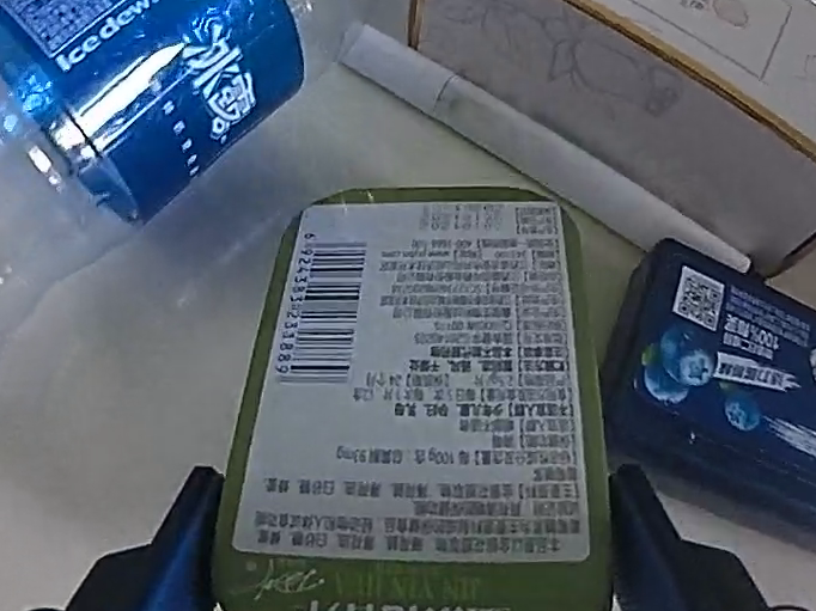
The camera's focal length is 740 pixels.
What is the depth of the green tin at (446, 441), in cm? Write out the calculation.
Physical span ≈ 5.1 cm
Opposite edges: (232, 441), (602, 441)
Span in pixels = 602 - 232 = 370 px
Depth = focal length × physical span / span in pixels = 740 × 5.1 / 370 = 10.2 cm
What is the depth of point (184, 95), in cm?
11.0
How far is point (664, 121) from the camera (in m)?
0.13
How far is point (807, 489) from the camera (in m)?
0.12
